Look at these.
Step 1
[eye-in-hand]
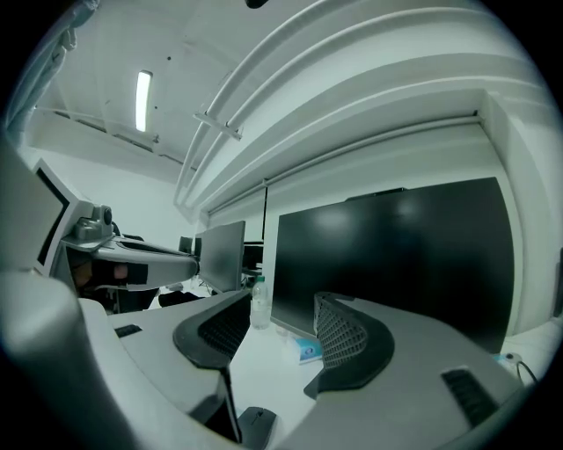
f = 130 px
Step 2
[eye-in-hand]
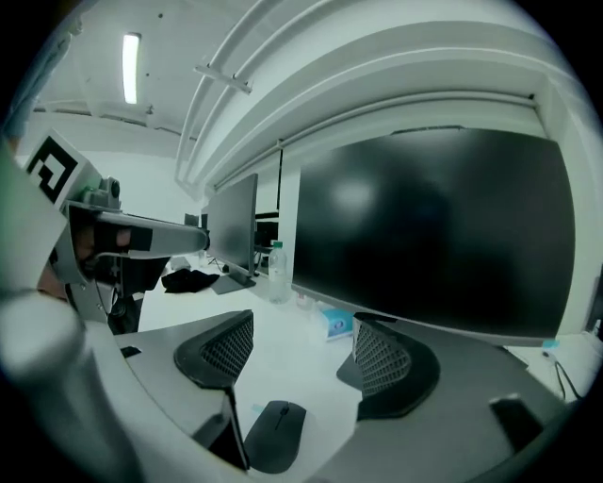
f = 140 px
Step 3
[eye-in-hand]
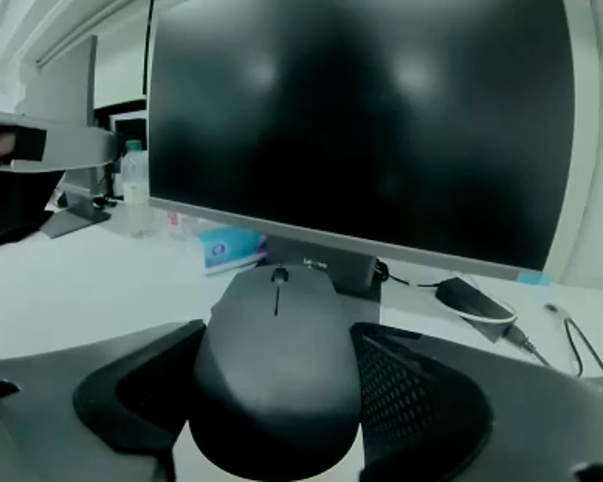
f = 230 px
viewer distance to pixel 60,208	55 centimeters
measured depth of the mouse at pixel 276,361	7 centimeters
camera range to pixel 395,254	24 centimeters
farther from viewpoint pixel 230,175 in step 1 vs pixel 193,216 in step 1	pixel 193,216 in step 1
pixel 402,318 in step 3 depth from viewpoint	33 centimeters
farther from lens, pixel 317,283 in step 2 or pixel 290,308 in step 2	pixel 290,308 in step 2
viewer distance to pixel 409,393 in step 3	6 centimeters
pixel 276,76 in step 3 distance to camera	21 centimeters
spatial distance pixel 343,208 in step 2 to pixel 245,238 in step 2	31 centimeters
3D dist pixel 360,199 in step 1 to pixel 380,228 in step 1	7 centimeters
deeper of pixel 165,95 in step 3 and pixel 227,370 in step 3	pixel 165,95 in step 3
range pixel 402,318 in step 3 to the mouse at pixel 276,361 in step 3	31 centimeters
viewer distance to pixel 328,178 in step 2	27 centimeters
